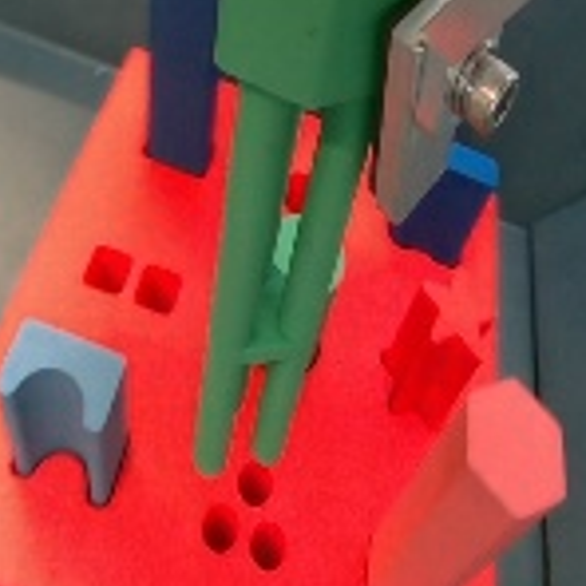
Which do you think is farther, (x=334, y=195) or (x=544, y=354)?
(x=544, y=354)

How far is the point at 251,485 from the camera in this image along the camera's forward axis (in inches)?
11.11

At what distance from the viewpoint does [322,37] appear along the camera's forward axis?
0.110m

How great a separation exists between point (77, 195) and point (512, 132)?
0.273m

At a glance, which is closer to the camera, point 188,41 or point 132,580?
point 132,580

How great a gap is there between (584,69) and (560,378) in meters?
0.143

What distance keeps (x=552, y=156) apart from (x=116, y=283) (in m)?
0.284

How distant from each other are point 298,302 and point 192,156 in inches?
6.80

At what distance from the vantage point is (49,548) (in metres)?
0.241

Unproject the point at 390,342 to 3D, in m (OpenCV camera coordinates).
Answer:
(0.049, 0.018, 0.312)

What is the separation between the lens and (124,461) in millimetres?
261

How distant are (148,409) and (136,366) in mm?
17

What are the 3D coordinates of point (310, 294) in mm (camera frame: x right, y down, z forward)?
(5, 0, 165)

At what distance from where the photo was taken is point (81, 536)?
0.805ft

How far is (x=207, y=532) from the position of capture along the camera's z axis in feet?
0.895

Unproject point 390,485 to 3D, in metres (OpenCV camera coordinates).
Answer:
(0.043, 0.063, 0.280)

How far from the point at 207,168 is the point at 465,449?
196 millimetres

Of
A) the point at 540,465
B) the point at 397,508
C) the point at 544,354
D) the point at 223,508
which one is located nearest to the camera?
the point at 540,465

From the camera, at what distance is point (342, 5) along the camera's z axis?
0.353 ft

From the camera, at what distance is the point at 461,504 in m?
0.186

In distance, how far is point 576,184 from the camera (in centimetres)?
41.1

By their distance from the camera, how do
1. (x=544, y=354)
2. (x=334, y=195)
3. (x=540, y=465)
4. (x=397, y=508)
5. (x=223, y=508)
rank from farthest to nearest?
(x=544, y=354), (x=223, y=508), (x=397, y=508), (x=540, y=465), (x=334, y=195)

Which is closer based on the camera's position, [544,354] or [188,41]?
[188,41]
